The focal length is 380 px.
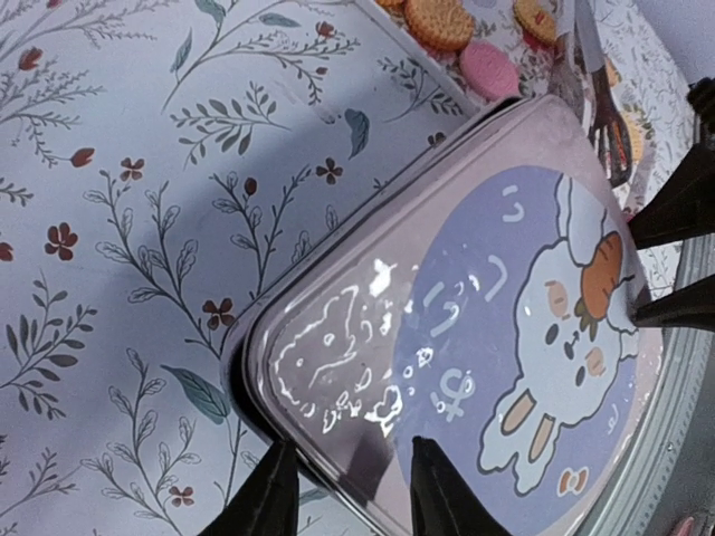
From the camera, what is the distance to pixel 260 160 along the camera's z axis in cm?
16.7

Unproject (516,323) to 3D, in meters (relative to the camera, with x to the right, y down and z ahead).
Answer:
(0.056, 0.021, 0.121)

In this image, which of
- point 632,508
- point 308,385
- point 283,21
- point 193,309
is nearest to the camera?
point 308,385

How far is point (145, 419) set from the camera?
13.7 centimetres

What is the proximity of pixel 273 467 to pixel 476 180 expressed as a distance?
0.333 feet

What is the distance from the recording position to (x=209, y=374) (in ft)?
0.489

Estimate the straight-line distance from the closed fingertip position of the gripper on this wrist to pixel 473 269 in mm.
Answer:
65

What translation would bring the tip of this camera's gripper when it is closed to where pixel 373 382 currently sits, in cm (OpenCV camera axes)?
(0.5, -2.0, 0.4)

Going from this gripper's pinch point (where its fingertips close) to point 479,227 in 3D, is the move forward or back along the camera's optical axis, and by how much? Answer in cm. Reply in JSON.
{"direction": "forward", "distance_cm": 2.3}

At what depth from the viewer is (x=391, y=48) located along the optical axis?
0.654 feet

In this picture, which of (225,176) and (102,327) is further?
(225,176)

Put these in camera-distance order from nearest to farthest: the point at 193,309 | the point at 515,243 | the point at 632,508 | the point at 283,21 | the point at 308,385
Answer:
the point at 308,385 → the point at 515,243 → the point at 193,309 → the point at 283,21 → the point at 632,508

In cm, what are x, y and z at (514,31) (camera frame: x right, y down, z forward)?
(12.3, -17.8, 23.9)

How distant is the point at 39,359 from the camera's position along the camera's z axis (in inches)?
4.81

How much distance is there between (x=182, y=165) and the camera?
15.4 centimetres

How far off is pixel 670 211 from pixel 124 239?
0.264m

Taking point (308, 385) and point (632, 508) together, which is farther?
point (632, 508)

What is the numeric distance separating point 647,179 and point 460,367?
0.999 ft

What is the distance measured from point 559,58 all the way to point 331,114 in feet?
0.640

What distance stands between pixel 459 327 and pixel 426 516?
5.6 cm

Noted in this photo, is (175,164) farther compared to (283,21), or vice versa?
(283,21)

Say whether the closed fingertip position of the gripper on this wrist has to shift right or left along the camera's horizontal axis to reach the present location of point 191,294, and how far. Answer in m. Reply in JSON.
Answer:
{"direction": "left", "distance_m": 0.069}

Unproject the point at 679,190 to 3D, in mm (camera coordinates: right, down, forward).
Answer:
(164, -37, 141)

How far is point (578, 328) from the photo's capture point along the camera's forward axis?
13.6 centimetres

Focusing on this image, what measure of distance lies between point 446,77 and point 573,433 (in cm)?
19.6

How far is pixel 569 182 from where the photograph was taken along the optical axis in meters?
0.141

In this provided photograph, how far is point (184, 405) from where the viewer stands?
0.143 meters
